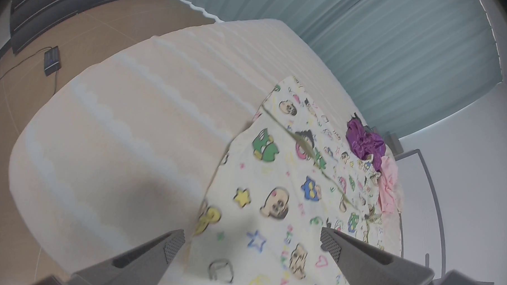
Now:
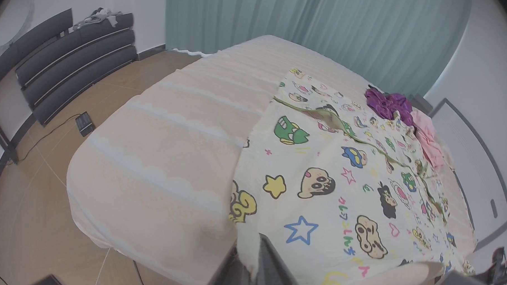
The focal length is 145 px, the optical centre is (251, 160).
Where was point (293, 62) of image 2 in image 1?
[291, 65]
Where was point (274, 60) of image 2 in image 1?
[273, 56]
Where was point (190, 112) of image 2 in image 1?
[140, 122]
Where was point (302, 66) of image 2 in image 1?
[300, 73]
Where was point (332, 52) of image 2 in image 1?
[334, 63]
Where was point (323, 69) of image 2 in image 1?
[318, 83]
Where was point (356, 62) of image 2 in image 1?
[352, 82]
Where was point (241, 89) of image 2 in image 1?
[218, 93]
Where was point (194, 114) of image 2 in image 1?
[144, 127]
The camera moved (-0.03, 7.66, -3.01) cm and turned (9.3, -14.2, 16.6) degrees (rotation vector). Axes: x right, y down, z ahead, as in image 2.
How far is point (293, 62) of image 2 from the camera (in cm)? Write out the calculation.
Same point in image 1: (291, 65)
Lens distortion: too large to triangulate
Depth ≈ 47.9 cm
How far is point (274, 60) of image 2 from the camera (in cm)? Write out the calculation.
Same point in image 1: (273, 56)
Lens distortion: too large to triangulate
Depth ≈ 43.8 cm
